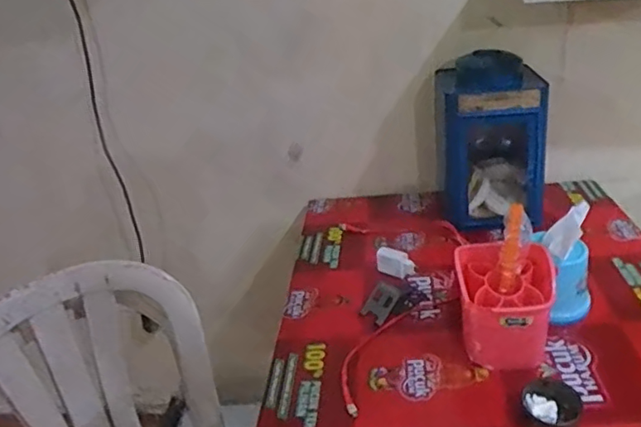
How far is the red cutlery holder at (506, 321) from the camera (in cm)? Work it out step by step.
Edge pixels: (500, 241), (500, 370)
Actual size ≈ 22.2 cm
Size in the image = 370 − 241 = 129 px
Focal length ≈ 540 px
Depth = focal length × actual size / size in the image = 540 × 22.2 / 129 = 92.9 cm
